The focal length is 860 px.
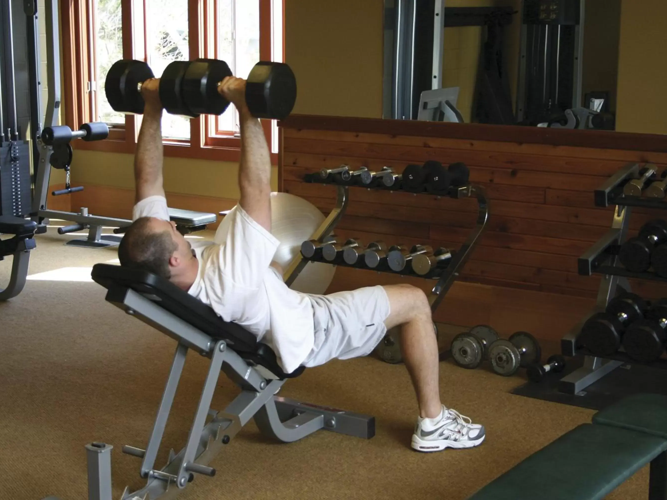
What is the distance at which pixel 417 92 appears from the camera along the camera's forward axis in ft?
13.7

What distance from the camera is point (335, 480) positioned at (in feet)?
8.27

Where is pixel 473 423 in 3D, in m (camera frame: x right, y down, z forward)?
(0.47, 0.59, 2.92)

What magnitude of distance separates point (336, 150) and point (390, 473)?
2.09m

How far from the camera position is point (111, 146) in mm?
6526

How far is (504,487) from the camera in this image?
5.89 feet

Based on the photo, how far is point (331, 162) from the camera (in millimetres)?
4340

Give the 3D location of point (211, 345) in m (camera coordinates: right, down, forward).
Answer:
(-0.34, 0.26, 2.38)

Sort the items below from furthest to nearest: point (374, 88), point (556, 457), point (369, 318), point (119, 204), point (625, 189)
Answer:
point (119, 204), point (374, 88), point (625, 189), point (369, 318), point (556, 457)

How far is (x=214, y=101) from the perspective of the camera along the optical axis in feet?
7.46

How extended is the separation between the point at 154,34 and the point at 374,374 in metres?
3.84

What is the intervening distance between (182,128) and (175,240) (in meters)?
4.22

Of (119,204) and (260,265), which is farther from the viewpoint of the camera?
(119,204)

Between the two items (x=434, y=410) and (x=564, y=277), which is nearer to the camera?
(x=434, y=410)

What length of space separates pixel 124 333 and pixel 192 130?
254 cm

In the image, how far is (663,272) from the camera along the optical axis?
3.07 meters

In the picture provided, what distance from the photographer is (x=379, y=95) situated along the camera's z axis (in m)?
4.26

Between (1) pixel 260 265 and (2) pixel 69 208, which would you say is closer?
(1) pixel 260 265

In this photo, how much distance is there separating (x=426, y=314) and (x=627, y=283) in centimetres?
119

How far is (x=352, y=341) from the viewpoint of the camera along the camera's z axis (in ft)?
8.41

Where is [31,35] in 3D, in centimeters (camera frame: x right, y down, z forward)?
(-195, -138, 552)

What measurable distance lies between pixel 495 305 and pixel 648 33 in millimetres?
1324

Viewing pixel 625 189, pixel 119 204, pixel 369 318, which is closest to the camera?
pixel 369 318
